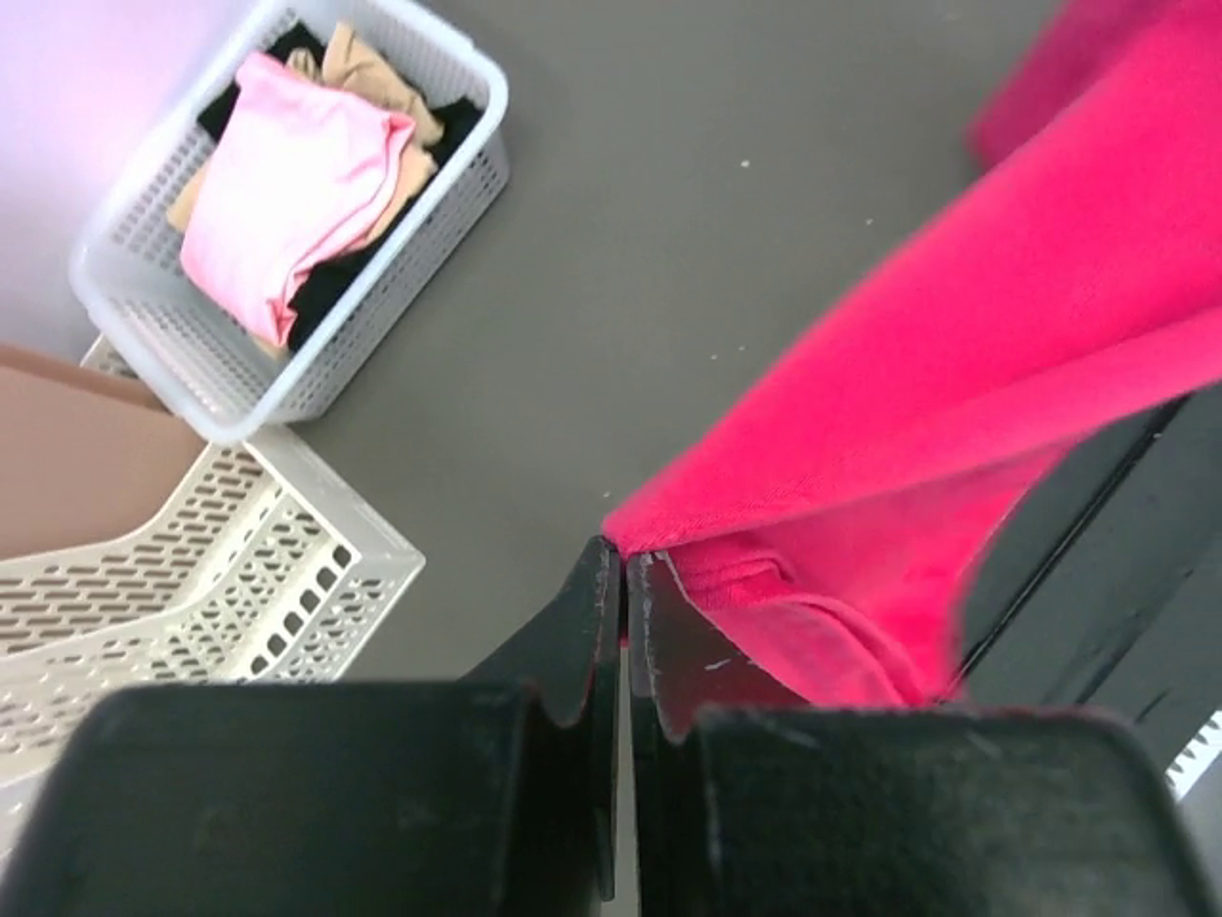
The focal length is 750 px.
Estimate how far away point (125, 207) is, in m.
0.621
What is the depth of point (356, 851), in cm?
3.0
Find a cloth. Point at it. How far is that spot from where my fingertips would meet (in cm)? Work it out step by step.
Where the fingertips would meet: at (625, 556), depth: about 14.9 cm
Cloth: at (298, 134), depth: about 58.7 cm
Forward = object depth - fingertip depth = 58.7 - 14.9 = 43.8 cm
Right of the fingertips: about -25.7 cm
Down from the fingertips: about -27.7 cm
Distance = sqrt(forward^2 + right^2 + down^2) = sqrt(43.8^2 + (-25.7)^2 + (-27.7)^2) = 57.8 cm
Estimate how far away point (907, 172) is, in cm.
54.1
